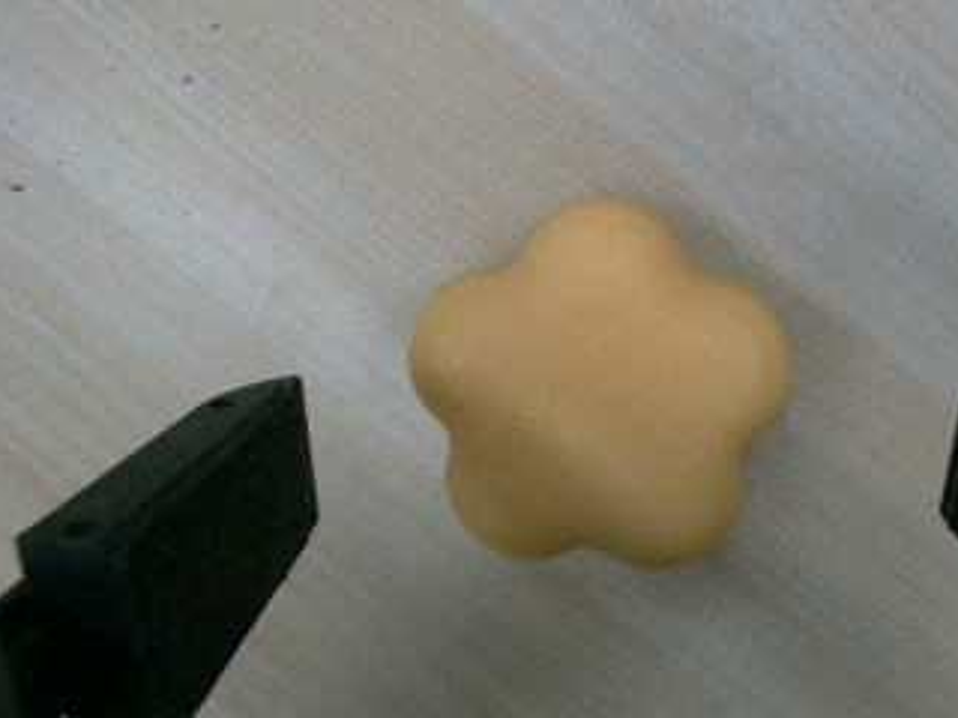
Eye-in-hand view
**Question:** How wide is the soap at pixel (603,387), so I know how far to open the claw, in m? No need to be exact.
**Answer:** About 0.06 m

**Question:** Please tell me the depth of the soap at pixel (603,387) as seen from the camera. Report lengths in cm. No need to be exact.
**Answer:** About 11 cm

